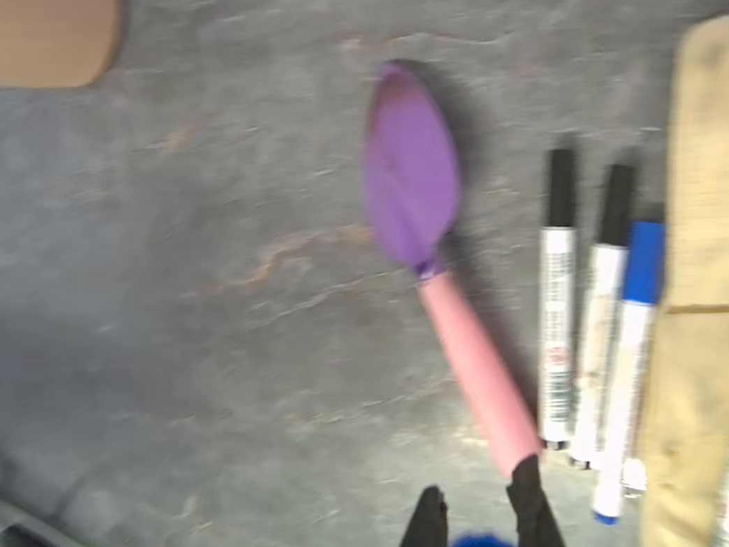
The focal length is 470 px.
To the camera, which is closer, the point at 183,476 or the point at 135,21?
the point at 135,21

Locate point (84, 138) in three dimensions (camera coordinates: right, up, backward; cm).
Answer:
(-21.1, 10.2, -43.1)

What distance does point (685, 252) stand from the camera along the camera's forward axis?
0.577 feet

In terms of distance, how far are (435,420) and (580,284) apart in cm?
11.3

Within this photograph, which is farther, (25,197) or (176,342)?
(25,197)

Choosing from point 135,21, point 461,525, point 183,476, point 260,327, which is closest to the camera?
point 461,525

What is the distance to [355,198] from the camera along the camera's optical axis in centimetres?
28.5

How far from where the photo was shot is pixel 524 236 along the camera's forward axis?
227 millimetres

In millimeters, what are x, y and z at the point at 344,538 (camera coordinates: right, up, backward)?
(-9, -160, -327)

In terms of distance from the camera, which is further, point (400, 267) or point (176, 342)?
point (176, 342)

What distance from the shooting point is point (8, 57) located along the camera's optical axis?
1.146 ft

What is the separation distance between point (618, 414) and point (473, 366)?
70mm

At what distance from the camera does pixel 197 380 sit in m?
0.39

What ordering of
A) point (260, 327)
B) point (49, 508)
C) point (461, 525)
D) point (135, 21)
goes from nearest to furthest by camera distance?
1. point (461, 525)
2. point (260, 327)
3. point (135, 21)
4. point (49, 508)

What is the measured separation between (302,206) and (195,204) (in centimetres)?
9.5

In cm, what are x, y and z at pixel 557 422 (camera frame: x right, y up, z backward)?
(9.4, -6.8, -21.8)

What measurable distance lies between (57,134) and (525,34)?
15.66 inches

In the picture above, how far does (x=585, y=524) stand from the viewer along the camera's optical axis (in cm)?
22.9

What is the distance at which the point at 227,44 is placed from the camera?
32.7 cm

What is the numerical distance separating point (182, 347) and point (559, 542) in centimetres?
36.1

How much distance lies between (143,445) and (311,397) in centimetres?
18.7

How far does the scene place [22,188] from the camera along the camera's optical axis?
0.49 metres

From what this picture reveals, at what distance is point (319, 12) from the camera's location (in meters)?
0.28
